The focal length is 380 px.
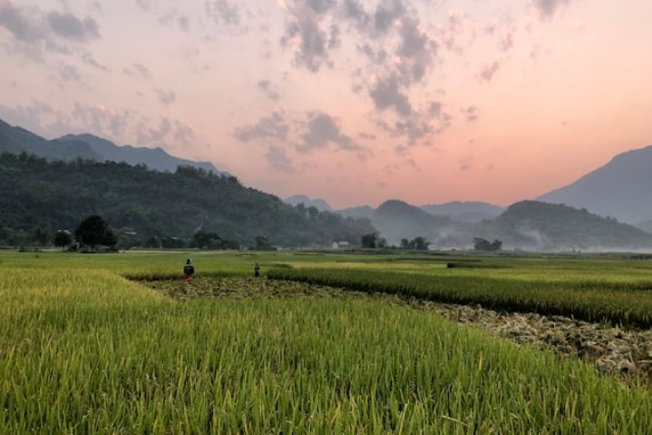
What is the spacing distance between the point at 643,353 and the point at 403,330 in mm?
5054

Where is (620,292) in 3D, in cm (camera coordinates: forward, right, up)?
(1474, 1154, -297)

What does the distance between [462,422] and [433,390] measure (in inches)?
51.1

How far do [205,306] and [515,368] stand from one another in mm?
6708

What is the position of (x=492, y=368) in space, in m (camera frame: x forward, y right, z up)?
(4.72, 2.09, -1.89)

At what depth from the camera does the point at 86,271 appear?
2109 centimetres

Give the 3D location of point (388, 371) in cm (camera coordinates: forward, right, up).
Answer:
(417, 69, -171)

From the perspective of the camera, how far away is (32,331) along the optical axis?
6.02 metres

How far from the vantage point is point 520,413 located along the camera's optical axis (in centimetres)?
316

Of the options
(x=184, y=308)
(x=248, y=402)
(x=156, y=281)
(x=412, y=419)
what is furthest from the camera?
(x=156, y=281)

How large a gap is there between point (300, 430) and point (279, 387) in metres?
0.95

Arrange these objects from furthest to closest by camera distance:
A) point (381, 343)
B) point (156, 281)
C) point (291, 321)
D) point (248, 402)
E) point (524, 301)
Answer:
point (156, 281), point (524, 301), point (291, 321), point (381, 343), point (248, 402)

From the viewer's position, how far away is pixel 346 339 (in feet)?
17.9

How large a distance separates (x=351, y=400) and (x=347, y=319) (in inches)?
182

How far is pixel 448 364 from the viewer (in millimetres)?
4451

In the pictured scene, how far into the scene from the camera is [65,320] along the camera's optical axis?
23.7 ft

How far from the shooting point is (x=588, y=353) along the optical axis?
24.1 feet

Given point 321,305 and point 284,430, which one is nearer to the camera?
point 284,430

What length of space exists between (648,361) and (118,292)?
42.6 ft

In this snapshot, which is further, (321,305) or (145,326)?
(321,305)

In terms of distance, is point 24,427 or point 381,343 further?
point 381,343

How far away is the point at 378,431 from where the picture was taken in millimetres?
2378

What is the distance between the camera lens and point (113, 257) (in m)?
47.2
